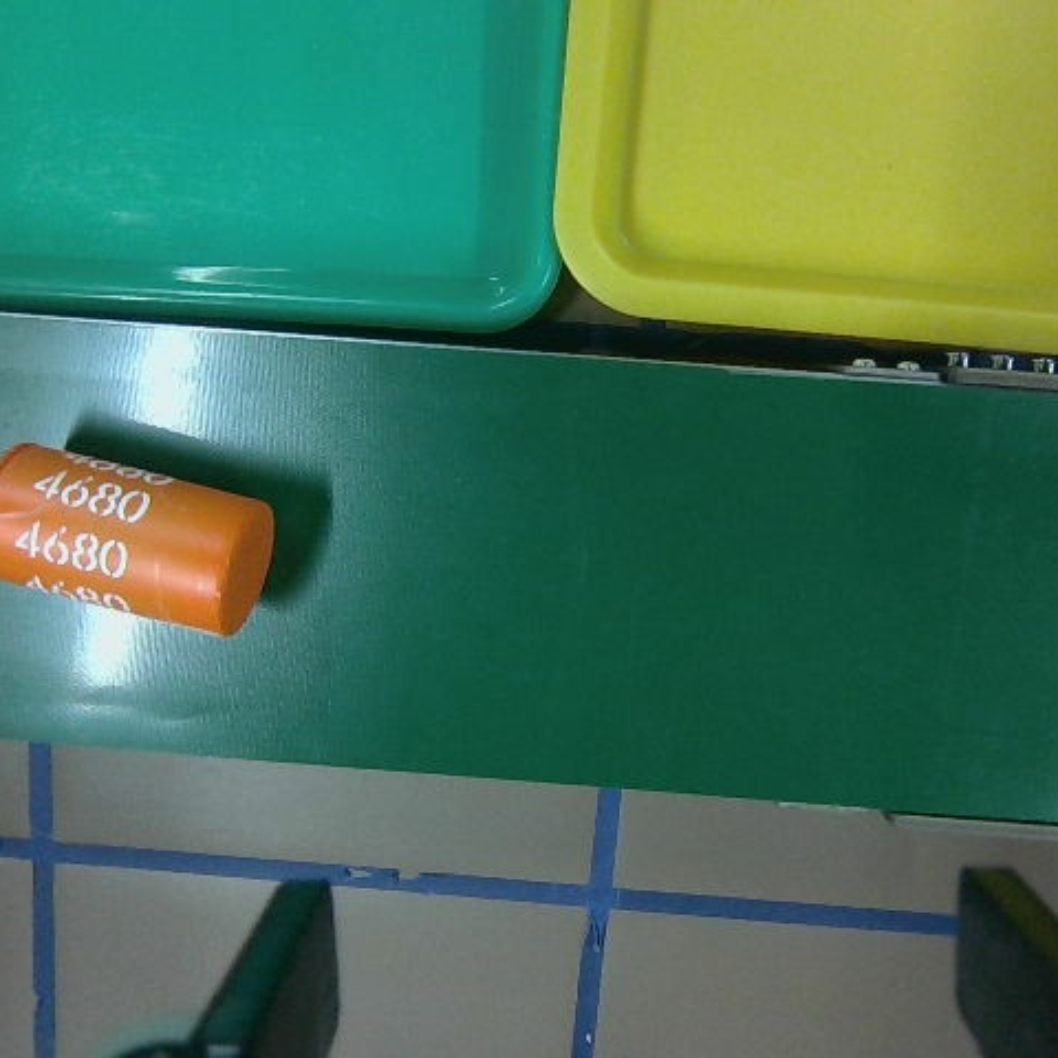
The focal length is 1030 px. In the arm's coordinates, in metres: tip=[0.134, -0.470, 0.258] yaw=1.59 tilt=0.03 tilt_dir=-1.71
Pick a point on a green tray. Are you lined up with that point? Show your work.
Green tray: pixel (283, 159)
Where the gripper would land: (616, 634)
Error right in the picture ≈ -0.125 m
Error up in the picture ≈ 0.177 m
Picture right, in the arm's axes = (cos(yaw), sin(yaw)) = (cos(1.59), sin(1.59)) = (-0.019, 1.000)
Picture up, in the arm's axes = (-sin(yaw), cos(yaw)) = (-1.000, -0.019)
Move = error right · picture right + error up · picture up = -0.125 · (-0.019, 1.000) + 0.177 · (-1.000, -0.019) = (-0.175, -0.128) m
Goal = tip + move = (0.134, -0.470) + (-0.175, -0.128) = (-0.041, -0.598) m
Distance to move = √((-0.175)² + (-0.128)²) = 0.217 m
Lined up (within 0.02 m)? 0.217 ≥ 0.02, so no
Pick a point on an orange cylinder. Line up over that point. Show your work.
Orange cylinder: pixel (91, 530)
Where the gripper would land: (616, 634)
Error right in the picture ≈ -0.168 m
Error up in the picture ≈ 0.043 m
Picture right, in the arm's axes = (cos(yaw), sin(yaw)) = (cos(1.59), sin(1.59)) = (-0.019, 1.000)
Picture up, in the arm's axes = (-sin(yaw), cos(yaw)) = (-1.000, -0.019)
Move = error right · picture right + error up · picture up = -0.168 · (-0.019, 1.000) + 0.043 · (-1.000, -0.019) = (-0.040, -0.169) m
Goal = tip + move = (0.134, -0.470) + (-0.040, -0.169) = (0.094, -0.639) m
Distance to move = √((-0.040)² + (-0.169)²) = 0.174 m
Lined up to begin with (within 0.02 m)? 0.174 ≥ 0.02, so no
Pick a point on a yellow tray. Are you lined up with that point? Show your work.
Yellow tray: pixel (992, 175)
Where the gripper would land: (616, 634)
Error right in the picture ≈ 0.146 m
Error up in the picture ≈ 0.164 m
Picture right, in the arm's axes = (cos(yaw), sin(yaw)) = (cos(1.59), sin(1.59)) = (-0.019, 1.000)
Picture up, in the arm's axes = (-sin(yaw), cos(yaw)) = (-1.000, -0.019)
Move = error right · picture right + error up · picture up = 0.146 · (-0.019, 1.000) + 0.164 · (-1.000, -0.019) = (-0.167, 0.143) m
Goal = tip + move = (0.134, -0.470) + (-0.167, 0.143) = (-0.033, -0.327) m
Distance to move = √((-0.167)² + 0.143²) = 0.220 m
Lined up (within 0.02 m)? 0.220 ≥ 0.02, so no
